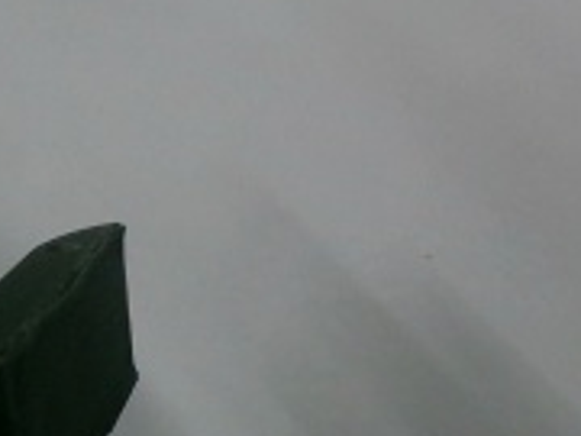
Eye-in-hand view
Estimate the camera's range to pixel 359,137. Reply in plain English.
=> The range from the camera to pixel 359,137 is 156 mm.
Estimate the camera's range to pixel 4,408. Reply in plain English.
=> The range from the camera to pixel 4,408 is 66 mm.
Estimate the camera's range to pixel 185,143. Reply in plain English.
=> The range from the camera to pixel 185,143 is 159 mm.
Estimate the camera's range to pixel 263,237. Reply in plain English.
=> The range from the camera to pixel 263,237 is 148 mm.
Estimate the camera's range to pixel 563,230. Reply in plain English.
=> The range from the camera to pixel 563,230 is 144 mm.
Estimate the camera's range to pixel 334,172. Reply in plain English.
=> The range from the camera to pixel 334,172 is 153 mm.
